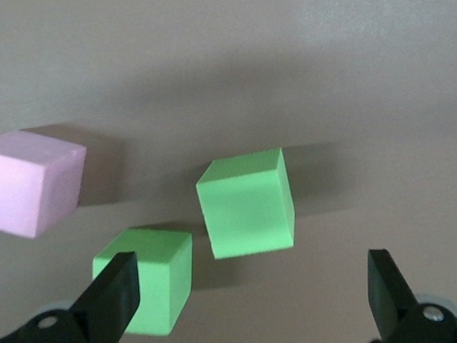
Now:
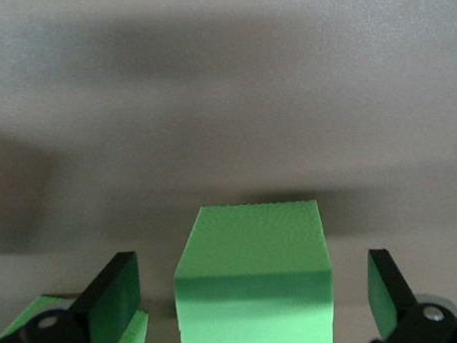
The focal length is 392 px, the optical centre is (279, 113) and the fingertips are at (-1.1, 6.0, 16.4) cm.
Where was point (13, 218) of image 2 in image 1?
[107, 181]
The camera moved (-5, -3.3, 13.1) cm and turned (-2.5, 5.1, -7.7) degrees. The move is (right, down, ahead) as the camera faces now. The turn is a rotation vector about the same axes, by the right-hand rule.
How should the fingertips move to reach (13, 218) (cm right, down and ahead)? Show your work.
In image 1: (107, 181)
Lens distortion: small
Corrected for the turn = (107, 181) rotated by (2.5, -5.1, 7.7) degrees = (58, 139)
Parallax in y = 139 − 218 = -79 px
Pixels from centre = 139 − 113 = 26 px
Depth = (focal length × move down − pixels from centre × move ahead) / parallax = (392 × (-3.3) − 26 × 13.1) / (-79) = (-1293.6 − 340.6) / (-79) = -1634.2 / (-79) = 20.7 cm
Right of the camera ≈ -14.3 cm
Down from the camera ≈ 5.6 cm
Offset = (right, down, depth) − fingertips = (-14.3, 5.6, 20.7) − (-1.1, 6.0, 16.4) = (-13.2, -0.4, 4.3) cm
Between the fingers? no
